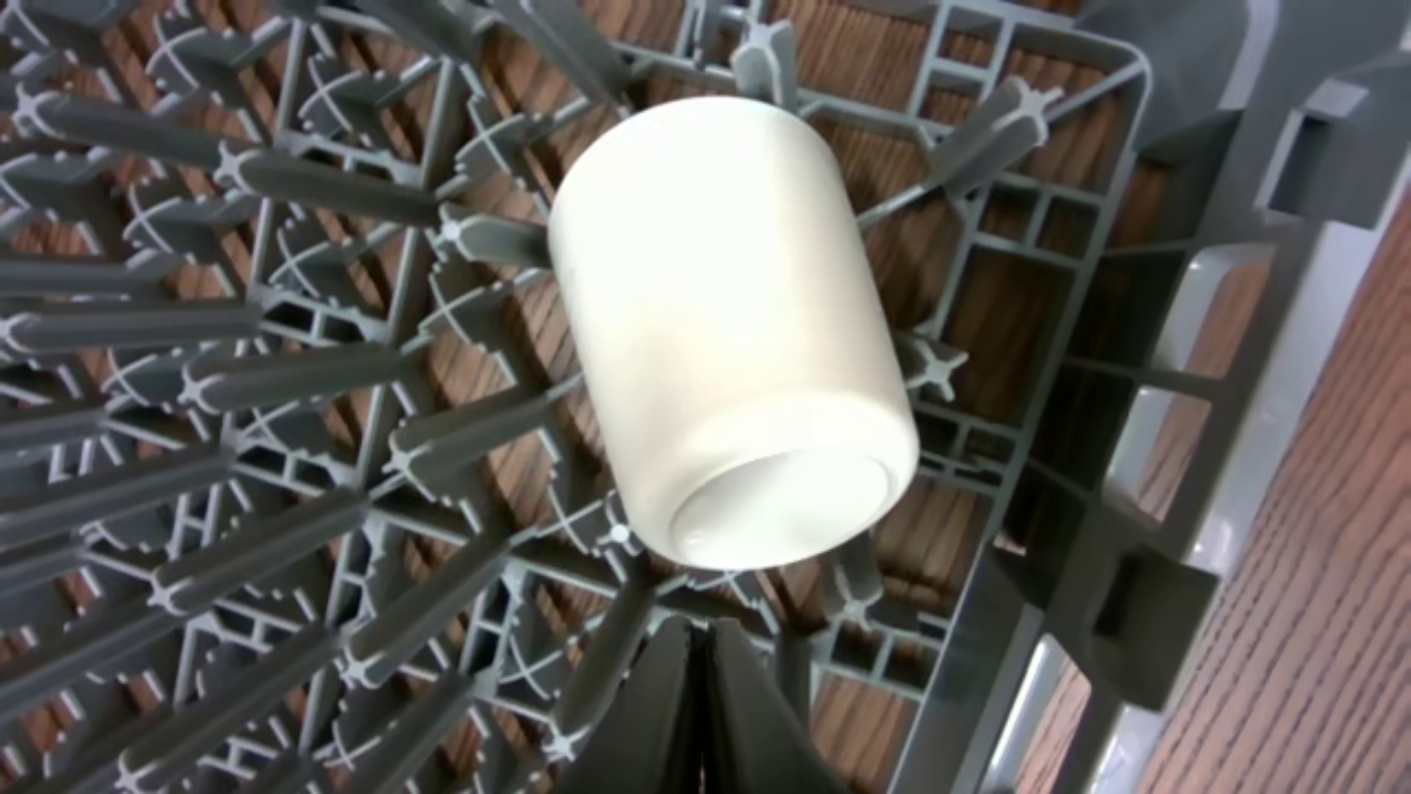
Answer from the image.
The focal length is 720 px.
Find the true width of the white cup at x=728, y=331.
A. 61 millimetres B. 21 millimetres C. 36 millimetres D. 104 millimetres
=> A
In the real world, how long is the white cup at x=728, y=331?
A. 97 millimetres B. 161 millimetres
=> A
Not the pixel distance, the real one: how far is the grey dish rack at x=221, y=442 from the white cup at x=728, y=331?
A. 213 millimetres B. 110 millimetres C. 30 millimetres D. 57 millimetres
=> A
